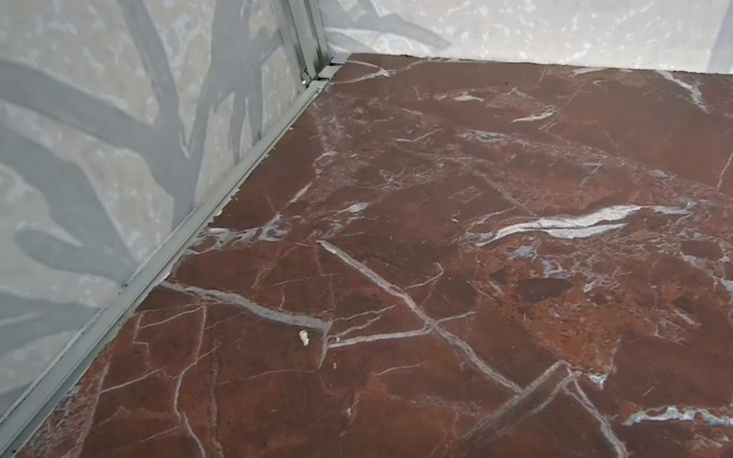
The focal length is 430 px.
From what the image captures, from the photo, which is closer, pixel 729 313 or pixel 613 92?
pixel 729 313

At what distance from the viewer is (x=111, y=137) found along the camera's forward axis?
0.330 metres

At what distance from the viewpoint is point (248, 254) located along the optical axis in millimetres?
269

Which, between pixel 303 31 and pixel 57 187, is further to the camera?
pixel 303 31

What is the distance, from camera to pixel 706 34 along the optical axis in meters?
0.334

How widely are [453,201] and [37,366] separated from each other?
0.271 m

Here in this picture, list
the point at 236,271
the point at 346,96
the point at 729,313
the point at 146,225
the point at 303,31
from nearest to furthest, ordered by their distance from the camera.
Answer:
the point at 729,313, the point at 236,271, the point at 146,225, the point at 346,96, the point at 303,31

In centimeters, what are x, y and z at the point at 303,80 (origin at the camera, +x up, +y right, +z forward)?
(14.5, -6.1, 49.0)

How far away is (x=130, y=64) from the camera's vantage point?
0.337 meters

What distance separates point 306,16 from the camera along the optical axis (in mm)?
453

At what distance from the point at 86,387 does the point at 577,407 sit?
0.225 metres

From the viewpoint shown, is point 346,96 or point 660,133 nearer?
point 660,133

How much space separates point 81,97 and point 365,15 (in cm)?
25.8

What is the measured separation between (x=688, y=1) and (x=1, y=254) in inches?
19.73

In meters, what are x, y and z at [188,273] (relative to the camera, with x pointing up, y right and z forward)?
(-0.025, -0.098, 0.267)

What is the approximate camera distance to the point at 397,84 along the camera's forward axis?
384mm

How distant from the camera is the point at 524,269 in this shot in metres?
0.221

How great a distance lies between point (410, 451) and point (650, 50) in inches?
14.96

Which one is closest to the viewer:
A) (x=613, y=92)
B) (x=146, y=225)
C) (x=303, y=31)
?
(x=613, y=92)

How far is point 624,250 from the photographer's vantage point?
215 mm

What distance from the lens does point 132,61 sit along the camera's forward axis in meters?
0.337

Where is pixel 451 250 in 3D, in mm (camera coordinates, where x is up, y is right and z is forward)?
(-11, 49, 240)

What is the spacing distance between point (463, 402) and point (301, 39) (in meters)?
0.389
